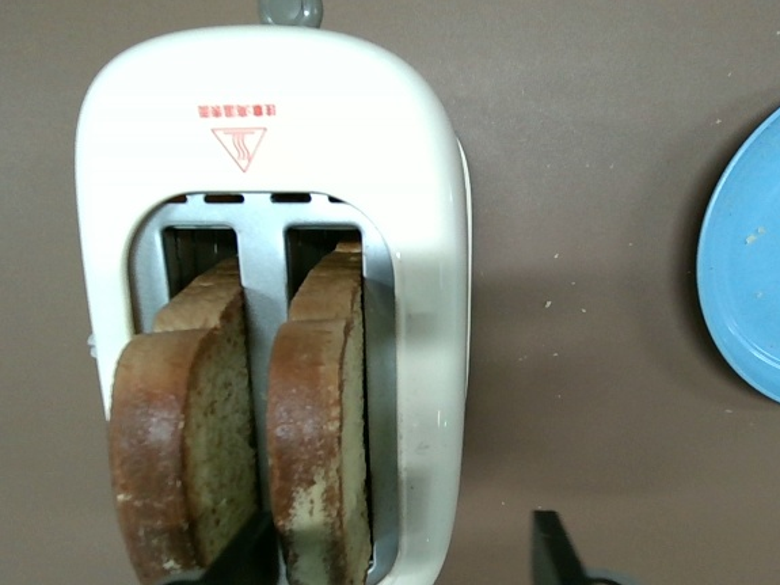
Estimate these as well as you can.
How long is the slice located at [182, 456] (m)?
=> 0.077 m
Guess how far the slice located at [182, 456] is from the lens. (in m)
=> 0.135 m
